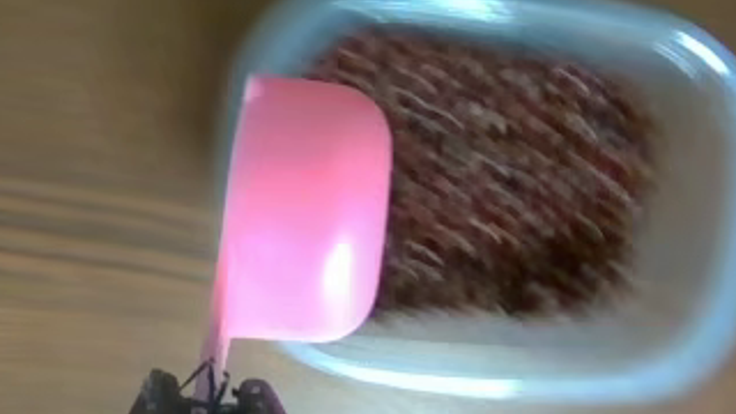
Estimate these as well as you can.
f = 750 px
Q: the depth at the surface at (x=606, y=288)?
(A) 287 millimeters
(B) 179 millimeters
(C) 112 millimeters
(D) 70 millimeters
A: A
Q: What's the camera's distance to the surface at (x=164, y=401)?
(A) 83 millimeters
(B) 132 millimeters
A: A
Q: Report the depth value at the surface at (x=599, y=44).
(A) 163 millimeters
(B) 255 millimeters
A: B
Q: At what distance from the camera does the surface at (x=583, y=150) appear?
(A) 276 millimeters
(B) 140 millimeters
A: A
